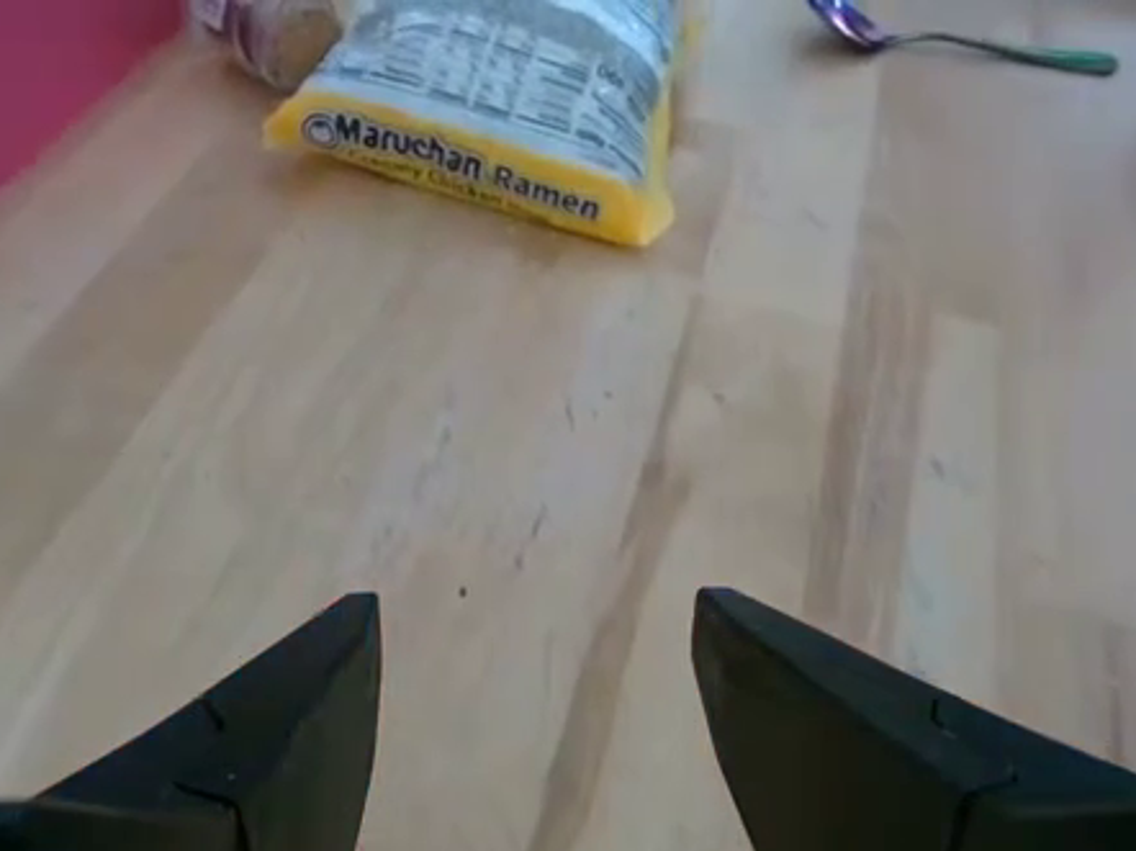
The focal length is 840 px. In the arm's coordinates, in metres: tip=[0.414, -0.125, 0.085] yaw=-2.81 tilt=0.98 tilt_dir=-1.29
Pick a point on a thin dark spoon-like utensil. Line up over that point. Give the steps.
Thin dark spoon-like utensil: at (1067, 55)
Where the gripper would land: (472, 800)
Error right in the picture ≈ 0.259 m
Error up in the picture ≈ 0.304 m
Picture right, in the arm's axes = (cos(yaw), sin(yaw)) = (cos(-2.81), sin(-2.81)) = (-0.946, -0.326)
Picture up, in the arm's axes = (-sin(yaw), cos(yaw)) = (0.326, -0.946)
Move = error right × picture right + error up × picture up = 0.259 × (-0.946, -0.326) + 0.304 × (0.326, -0.946) = (-0.146, -0.372) m
New position = tip + move = (0.414, -0.125) + (-0.146, -0.372) = (0.268, -0.497) m
Distance to move = √((-0.146)² + (-0.372)²) = 0.400 m
Lined up before the move (within 0.02 m)? 0.400 ≥ 0.02, so no
